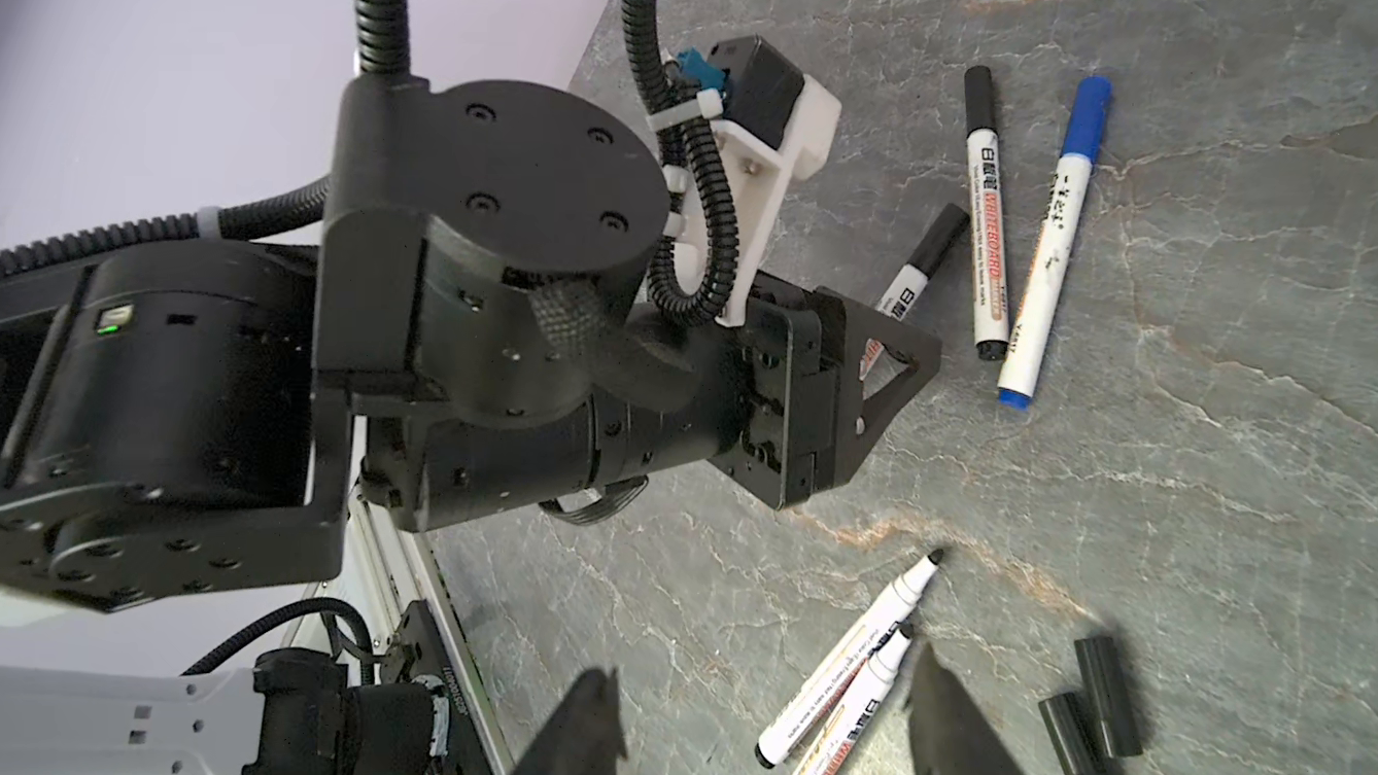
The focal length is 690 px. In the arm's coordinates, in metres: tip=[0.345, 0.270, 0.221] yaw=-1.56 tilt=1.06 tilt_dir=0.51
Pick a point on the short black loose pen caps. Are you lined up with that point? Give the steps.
Short black loose pen caps: at (1108, 696)
Going straight down, the gripper lands at: (1147, 658)
Gap right in the picture ~ -0.012 m
Gap up in the picture ~ -0.011 m
Picture right, in the arm's axes = (cos(yaw), sin(yaw)) = (cos(-1.56), sin(-1.56)) = (0.011, -1.000)
Picture up, in the arm's axes = (-sin(yaw), cos(yaw)) = (1.000, 0.011)
Move = gap right * picture right + gap up * picture up = -0.012 * (0.011, -1.000) + (-0.011) * (1.000, 0.011) = (-0.011, 0.012) m
Target = tip + move = (0.345, 0.270) + (-0.011, 0.012) = (0.334, 0.282) m
Distance to move = sqrt((-0.011)**2 + 0.012**2) = 0.016 m
Lined up (within 0.02 m)? 0.016 < 0.02, so yes
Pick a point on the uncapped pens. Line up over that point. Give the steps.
Uncapped pens: at (851, 657)
Going straight down, the gripper lands at: (1147, 658)
Gap right in the picture ~ -0.115 m
Gap up in the picture ~ -0.001 m
Picture right, in the arm's axes = (cos(yaw), sin(yaw)) = (cos(-1.56), sin(-1.56)) = (0.011, -1.000)
Picture up, in the arm's axes = (-sin(yaw), cos(yaw)) = (1.000, 0.011)
Move = gap right * picture right + gap up * picture up = -0.115 * (0.011, -1.000) + (-0.001) * (1.000, 0.011) = (-0.002, 0.115) m
Target = tip + move = (0.345, 0.270) + (-0.002, 0.115) = (0.343, 0.385) m
Distance to move = sqrt((-0.002)**2 + 0.115**2) = 0.115 m
Already lined up (within 0.02 m)? 0.115 >= 0.02, so no
